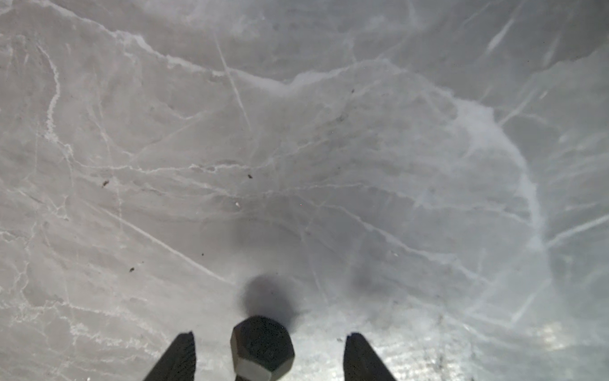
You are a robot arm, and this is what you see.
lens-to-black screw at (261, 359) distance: 10 centimetres
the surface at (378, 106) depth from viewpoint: 11 centimetres
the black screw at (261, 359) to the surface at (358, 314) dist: 4 centimetres
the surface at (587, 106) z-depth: 10 centimetres
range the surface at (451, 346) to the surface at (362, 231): 5 centimetres
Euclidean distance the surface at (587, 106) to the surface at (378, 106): 6 centimetres
